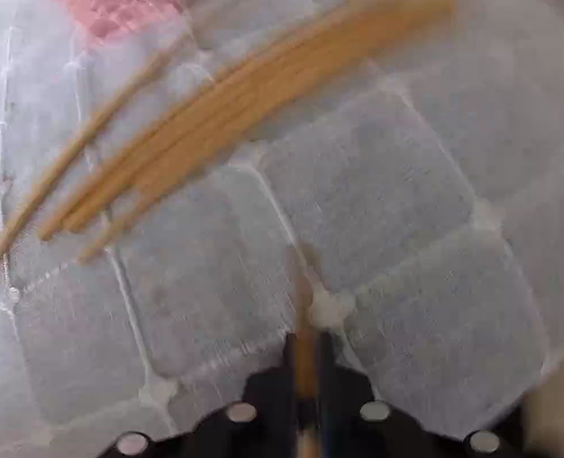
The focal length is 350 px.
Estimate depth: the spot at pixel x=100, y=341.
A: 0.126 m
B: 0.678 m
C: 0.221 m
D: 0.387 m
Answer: A
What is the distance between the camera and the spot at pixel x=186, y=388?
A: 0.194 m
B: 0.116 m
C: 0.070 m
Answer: B
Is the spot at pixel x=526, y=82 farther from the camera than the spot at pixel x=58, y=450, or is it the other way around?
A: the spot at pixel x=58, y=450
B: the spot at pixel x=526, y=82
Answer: B
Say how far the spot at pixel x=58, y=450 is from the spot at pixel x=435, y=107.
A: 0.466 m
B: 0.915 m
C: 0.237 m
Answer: C
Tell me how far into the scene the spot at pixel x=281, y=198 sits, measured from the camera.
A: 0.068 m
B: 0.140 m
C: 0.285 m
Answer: B
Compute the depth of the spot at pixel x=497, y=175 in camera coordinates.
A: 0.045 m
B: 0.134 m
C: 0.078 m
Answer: B
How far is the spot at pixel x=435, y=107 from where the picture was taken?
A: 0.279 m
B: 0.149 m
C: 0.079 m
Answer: B
